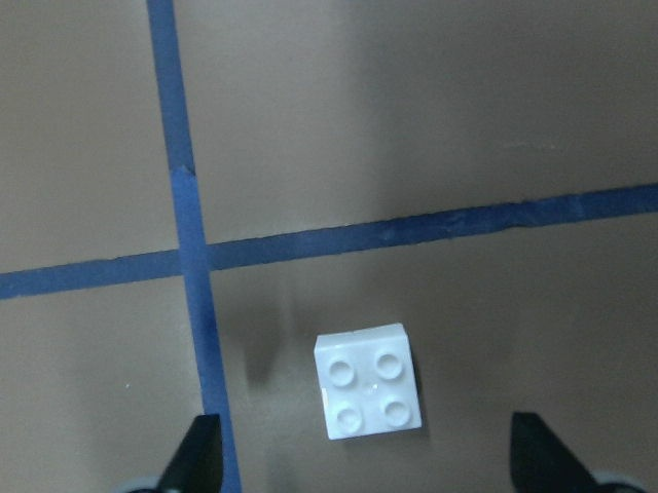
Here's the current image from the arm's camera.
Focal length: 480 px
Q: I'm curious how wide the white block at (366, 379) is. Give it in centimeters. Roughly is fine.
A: That'd be about 3 cm.
